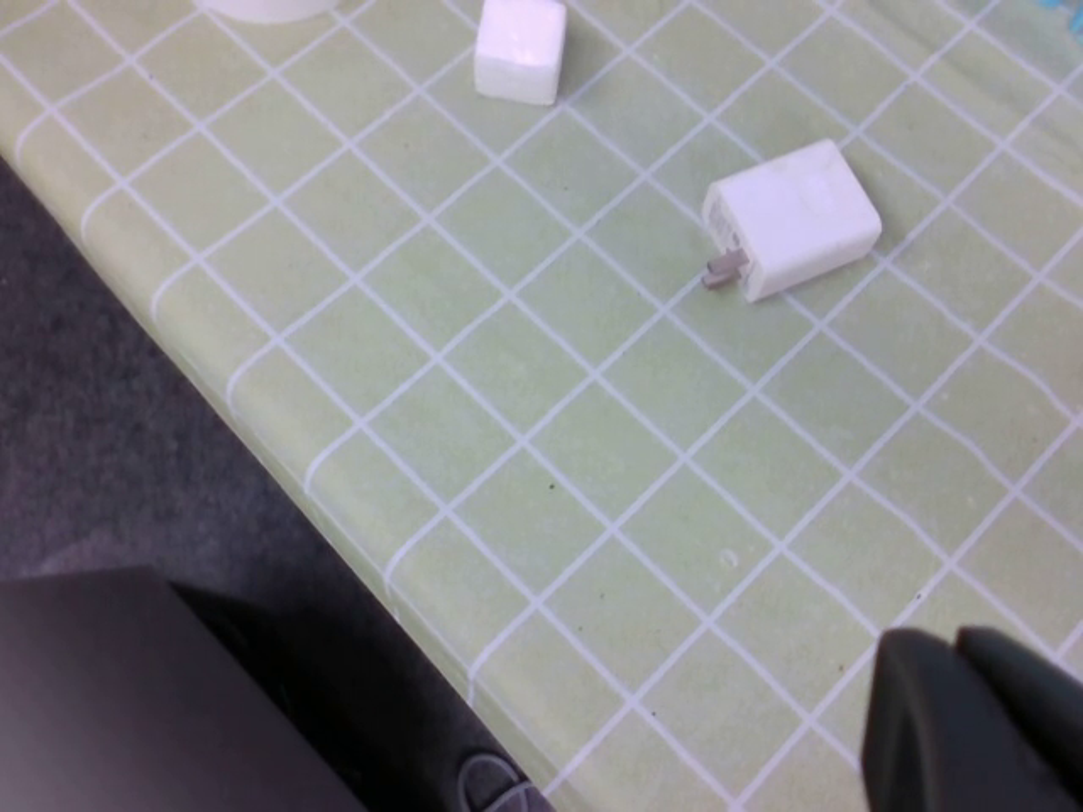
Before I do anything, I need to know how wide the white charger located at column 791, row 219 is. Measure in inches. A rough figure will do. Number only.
2
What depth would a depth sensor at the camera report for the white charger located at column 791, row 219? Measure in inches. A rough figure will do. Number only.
15
